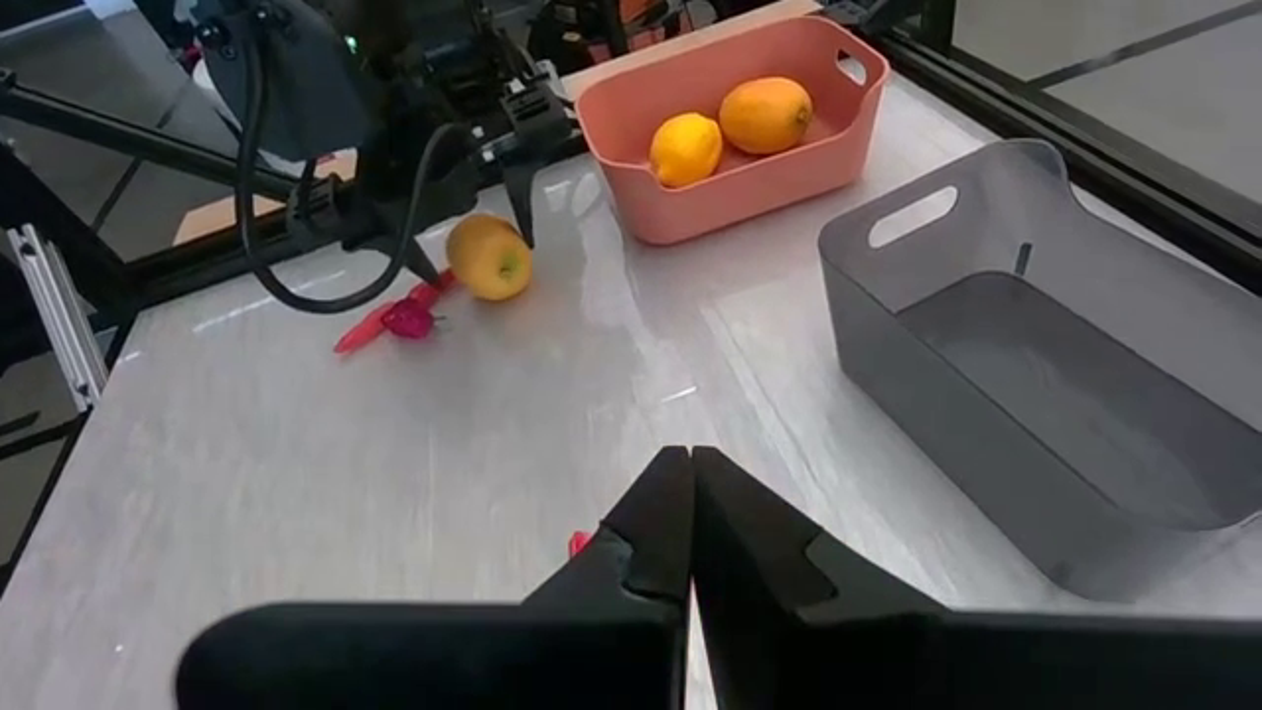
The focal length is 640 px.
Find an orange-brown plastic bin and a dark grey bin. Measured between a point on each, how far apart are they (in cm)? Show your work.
Orange-brown plastic bin: at (730, 137), depth ≈ 50.6 cm
Dark grey bin: at (1044, 355), depth ≈ 33.5 cm
Gap in the image plane ≈ 22.2 cm
Depth gap = 50.6 − 33.5 = 17.1 cm
Distance = √(gap in the image plane² + depth gap²) = √(22.2² + 17.1²) = 28.0 cm
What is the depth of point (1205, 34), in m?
1.927
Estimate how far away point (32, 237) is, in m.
0.515
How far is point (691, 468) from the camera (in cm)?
9.5
